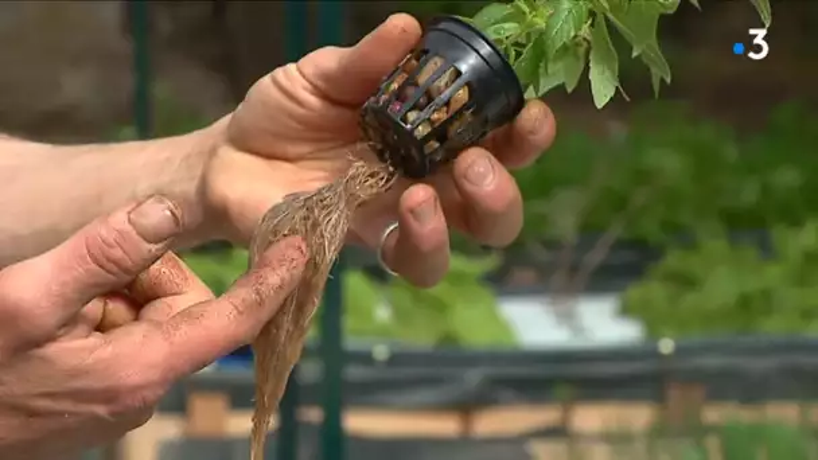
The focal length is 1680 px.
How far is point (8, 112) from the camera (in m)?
0.86
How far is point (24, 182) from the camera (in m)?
0.68
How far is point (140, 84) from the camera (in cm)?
85.9
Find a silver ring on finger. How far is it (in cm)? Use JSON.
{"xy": [381, 248], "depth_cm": 61.6}
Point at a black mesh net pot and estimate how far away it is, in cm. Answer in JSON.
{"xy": [440, 100], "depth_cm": 52.7}
